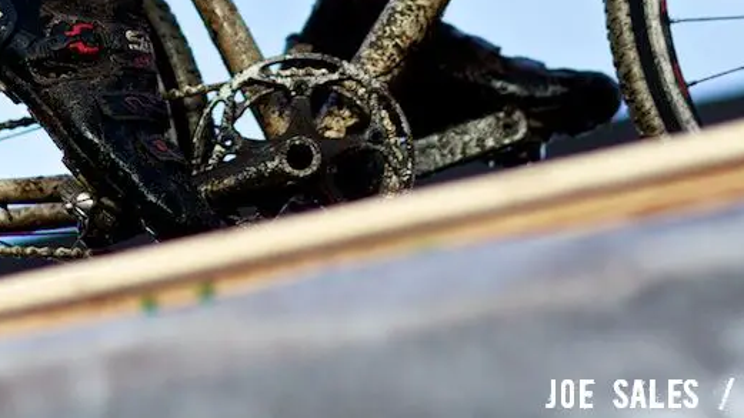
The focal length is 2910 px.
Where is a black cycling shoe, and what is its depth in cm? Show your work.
Location: (496, 87)
Opposite edges: (289, 40), (619, 104)
Apparent size = sqrt((619 - 289)^2 + (104 - 40)^2) = 336 px
Physical size ≈ 29.9 cm
Distance from the camera = focal length * physical size / apparent size = 2910 * 29.9 / 336 = 259.0 cm
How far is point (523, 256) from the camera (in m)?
1.344
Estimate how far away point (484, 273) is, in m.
1.343
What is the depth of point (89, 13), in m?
2.366
